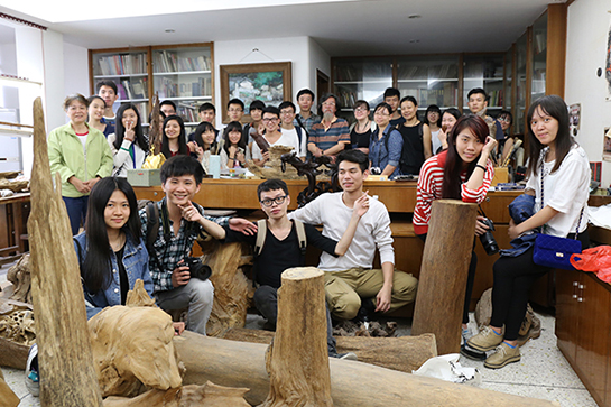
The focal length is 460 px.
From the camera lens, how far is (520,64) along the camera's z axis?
5934 millimetres

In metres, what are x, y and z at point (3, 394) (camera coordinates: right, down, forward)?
(-0.77, 0.49, 1.20)

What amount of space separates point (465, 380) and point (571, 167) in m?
1.11

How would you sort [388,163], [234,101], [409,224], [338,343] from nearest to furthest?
[338,343] < [409,224] < [388,163] < [234,101]

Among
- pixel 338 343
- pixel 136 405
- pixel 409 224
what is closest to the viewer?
pixel 136 405

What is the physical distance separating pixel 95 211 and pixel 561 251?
2.11 m

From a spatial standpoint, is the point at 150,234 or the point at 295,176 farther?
the point at 295,176

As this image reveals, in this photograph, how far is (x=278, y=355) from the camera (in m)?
1.34

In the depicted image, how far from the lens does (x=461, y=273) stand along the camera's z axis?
7.08ft

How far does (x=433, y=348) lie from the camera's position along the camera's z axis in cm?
209

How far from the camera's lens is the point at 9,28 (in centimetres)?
658

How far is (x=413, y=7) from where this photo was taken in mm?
4925

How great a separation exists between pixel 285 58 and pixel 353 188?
4283 mm

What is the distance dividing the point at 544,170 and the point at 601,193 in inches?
52.6

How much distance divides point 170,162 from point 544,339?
7.45ft

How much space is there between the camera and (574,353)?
2.18 m

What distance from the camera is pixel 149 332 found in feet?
4.19

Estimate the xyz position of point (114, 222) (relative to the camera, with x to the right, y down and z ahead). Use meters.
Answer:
(-0.81, 0.08, 1.98)

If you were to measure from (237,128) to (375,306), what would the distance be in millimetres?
2220

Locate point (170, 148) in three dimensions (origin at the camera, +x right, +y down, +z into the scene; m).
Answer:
(-1.05, -0.43, 3.60)

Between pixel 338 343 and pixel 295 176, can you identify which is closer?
pixel 338 343

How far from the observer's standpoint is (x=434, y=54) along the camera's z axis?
720 cm

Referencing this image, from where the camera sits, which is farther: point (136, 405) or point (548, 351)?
point (548, 351)
